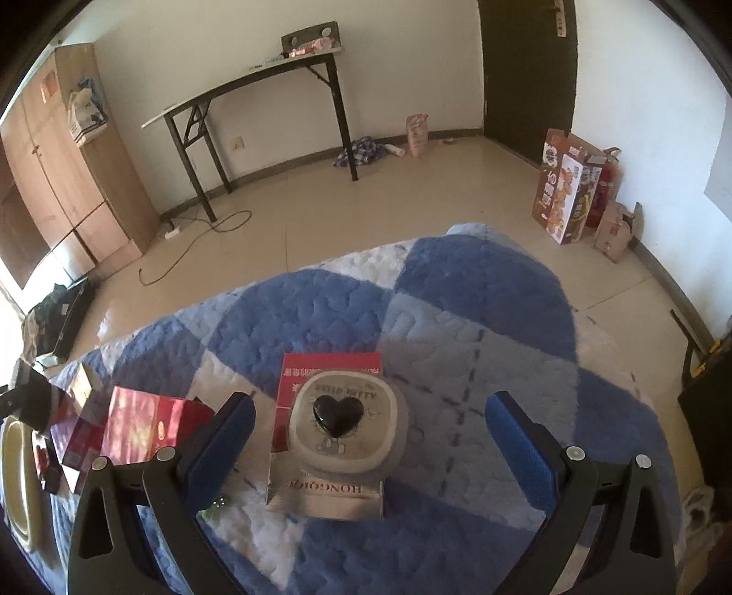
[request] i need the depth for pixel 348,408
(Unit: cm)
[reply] 10 centimetres
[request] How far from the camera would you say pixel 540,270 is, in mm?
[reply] 214 millimetres
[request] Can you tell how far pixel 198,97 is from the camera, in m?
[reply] 0.89 metres
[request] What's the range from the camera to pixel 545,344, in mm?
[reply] 169 millimetres
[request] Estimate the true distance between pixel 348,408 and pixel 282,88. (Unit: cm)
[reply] 179 centimetres
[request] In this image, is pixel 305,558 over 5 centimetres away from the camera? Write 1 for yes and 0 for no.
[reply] 1
